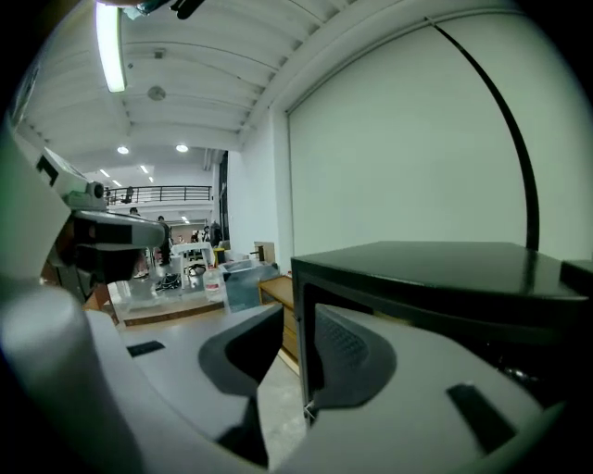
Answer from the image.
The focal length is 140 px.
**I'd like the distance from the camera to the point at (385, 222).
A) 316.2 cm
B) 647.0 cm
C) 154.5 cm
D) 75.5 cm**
D)

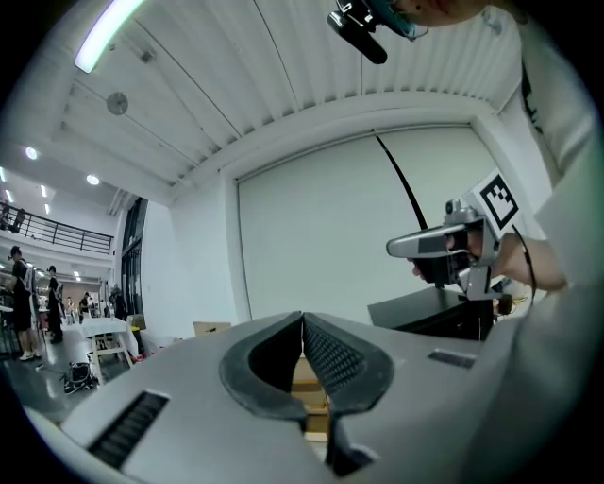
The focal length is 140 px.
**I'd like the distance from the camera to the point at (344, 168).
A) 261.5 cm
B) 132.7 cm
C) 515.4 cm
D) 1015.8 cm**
B)

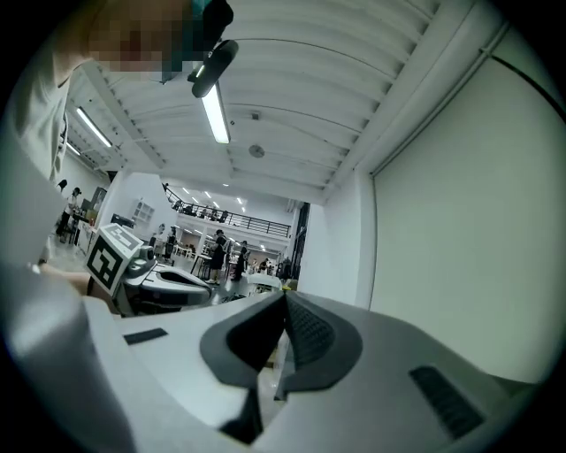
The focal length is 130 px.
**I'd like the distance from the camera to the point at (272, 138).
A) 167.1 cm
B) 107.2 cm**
A)

